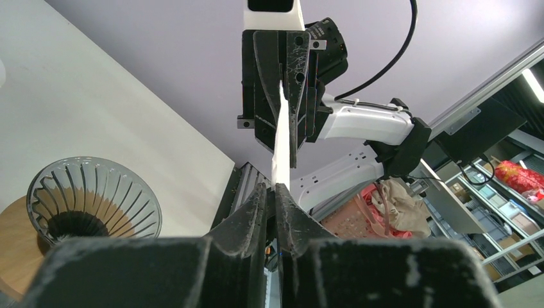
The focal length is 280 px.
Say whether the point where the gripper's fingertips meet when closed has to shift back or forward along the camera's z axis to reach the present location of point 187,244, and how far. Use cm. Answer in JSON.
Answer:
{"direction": "back", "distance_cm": 11.6}

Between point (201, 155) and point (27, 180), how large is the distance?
388 mm

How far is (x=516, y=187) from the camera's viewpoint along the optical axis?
2.84m

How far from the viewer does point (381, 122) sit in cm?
44.9

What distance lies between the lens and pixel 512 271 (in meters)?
2.77

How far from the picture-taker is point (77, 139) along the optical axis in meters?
0.47

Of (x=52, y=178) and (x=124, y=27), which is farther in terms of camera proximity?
(x=124, y=27)

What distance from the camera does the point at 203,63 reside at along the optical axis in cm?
76.8

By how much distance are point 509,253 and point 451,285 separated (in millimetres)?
3828

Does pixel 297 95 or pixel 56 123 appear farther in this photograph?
pixel 56 123

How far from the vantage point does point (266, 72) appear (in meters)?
0.24

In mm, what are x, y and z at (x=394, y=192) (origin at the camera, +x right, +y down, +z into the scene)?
(390, 121, 888)

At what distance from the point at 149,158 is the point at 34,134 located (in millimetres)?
190

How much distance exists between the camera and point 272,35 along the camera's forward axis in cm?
23.9

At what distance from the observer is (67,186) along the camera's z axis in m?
0.25

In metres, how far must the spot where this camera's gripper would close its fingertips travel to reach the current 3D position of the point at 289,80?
0.12

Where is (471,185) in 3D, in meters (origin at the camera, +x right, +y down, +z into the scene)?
(2.231, 0.348, 3.081)

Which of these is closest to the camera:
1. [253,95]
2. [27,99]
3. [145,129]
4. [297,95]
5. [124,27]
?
[297,95]

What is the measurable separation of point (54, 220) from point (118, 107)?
412 millimetres

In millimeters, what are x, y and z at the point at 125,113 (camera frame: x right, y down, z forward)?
(-328, -92, 608)

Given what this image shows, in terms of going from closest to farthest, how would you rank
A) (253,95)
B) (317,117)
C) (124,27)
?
1. (253,95)
2. (317,117)
3. (124,27)

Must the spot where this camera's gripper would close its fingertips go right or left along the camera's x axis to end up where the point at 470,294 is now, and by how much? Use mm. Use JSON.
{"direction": "right", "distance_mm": 23}

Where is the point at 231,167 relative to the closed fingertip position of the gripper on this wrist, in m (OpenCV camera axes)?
(-0.120, 0.020, 0.648)

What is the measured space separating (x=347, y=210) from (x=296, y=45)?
0.69 metres

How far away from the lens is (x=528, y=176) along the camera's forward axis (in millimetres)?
2804

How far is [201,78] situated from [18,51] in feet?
1.27

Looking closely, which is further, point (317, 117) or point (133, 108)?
point (133, 108)
